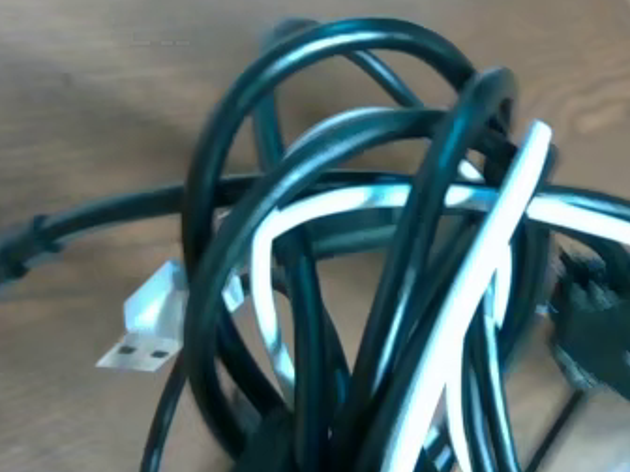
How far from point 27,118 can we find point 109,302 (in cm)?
11.0

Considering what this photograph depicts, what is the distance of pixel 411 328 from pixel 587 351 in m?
0.063

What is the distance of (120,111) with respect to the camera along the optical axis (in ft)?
1.167

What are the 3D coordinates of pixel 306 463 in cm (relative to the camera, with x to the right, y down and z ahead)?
(-0.1, 3.0, 8.1)

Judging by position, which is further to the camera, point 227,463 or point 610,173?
point 610,173

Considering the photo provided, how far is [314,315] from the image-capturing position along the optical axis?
0.094m

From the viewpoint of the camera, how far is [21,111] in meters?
0.329

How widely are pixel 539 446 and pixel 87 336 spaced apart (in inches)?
11.47

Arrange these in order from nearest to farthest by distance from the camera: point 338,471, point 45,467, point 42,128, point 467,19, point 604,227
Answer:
point 338,471
point 604,227
point 45,467
point 42,128
point 467,19

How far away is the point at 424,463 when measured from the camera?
74 mm

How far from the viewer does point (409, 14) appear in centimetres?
52.6

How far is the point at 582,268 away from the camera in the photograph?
132 mm

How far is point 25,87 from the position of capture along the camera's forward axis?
0.335 m

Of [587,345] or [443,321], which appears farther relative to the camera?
[587,345]

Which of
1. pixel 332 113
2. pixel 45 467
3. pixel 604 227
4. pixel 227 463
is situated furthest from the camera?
pixel 332 113

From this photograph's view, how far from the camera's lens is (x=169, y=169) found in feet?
1.166

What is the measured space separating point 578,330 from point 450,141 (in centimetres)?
6.1

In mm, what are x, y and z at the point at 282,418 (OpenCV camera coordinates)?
(-5, 26, 88)

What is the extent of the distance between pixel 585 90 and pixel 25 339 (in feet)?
1.861

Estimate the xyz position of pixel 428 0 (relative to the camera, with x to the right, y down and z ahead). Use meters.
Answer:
(0.103, -0.215, 0.548)

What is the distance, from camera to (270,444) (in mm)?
80

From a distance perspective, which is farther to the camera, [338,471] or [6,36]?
[6,36]

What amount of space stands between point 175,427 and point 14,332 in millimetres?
87
